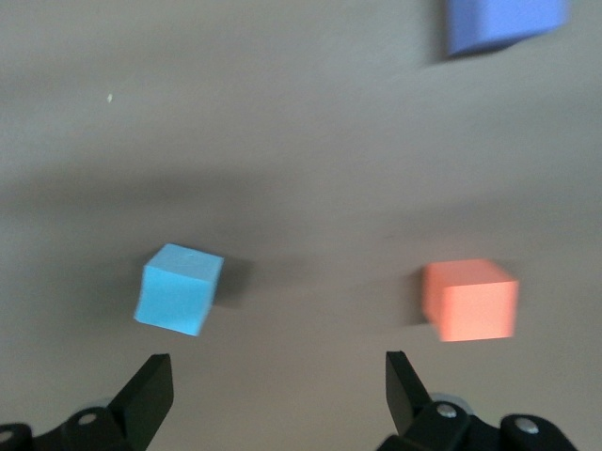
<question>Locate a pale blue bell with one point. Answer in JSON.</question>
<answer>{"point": null}</answer>
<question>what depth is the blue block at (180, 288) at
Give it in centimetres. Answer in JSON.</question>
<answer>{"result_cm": 31.9}</answer>
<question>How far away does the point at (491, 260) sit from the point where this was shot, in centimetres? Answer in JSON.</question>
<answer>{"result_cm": 39.5}</answer>
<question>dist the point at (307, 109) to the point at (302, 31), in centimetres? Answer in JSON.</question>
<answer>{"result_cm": 6.8}</answer>
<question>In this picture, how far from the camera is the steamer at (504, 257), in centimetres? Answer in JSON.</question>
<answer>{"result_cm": null}</answer>
